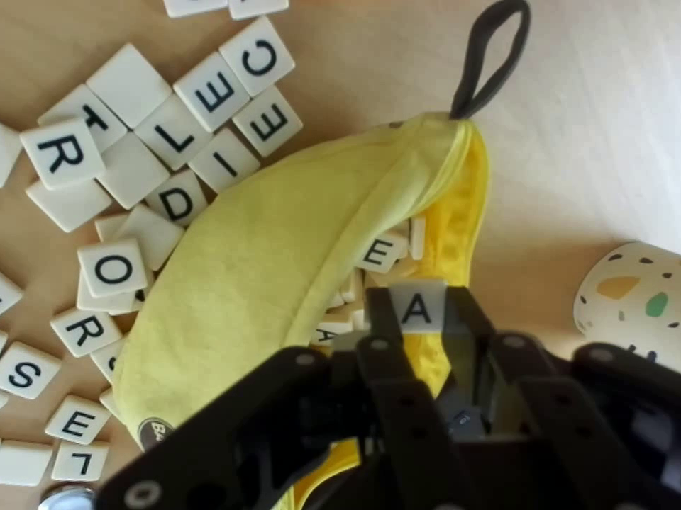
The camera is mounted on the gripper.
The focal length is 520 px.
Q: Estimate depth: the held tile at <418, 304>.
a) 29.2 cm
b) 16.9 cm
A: b
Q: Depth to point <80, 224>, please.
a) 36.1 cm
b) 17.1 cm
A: b
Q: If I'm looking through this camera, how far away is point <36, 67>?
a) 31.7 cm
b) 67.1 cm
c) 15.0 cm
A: c
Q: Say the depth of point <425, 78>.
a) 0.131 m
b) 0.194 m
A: b
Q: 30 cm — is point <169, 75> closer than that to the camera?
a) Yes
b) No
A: a
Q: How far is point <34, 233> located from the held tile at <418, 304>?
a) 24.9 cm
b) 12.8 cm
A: b
